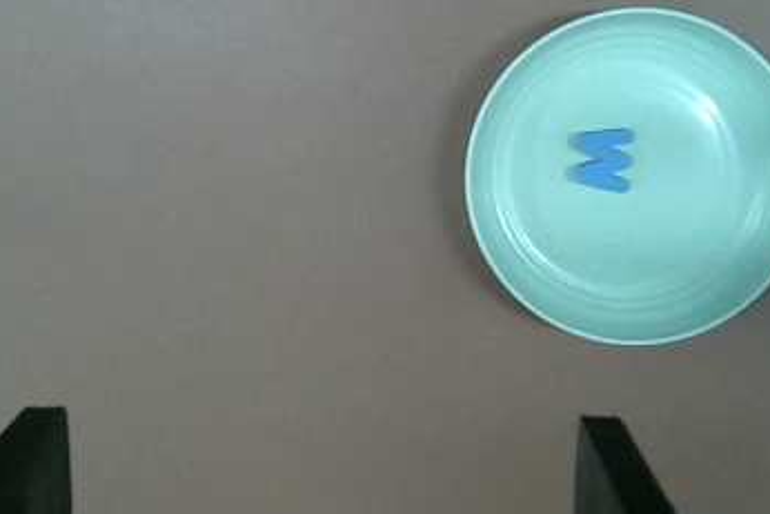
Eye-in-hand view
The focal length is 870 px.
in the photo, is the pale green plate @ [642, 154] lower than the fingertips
no

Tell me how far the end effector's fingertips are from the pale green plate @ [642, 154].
around 40.0 cm

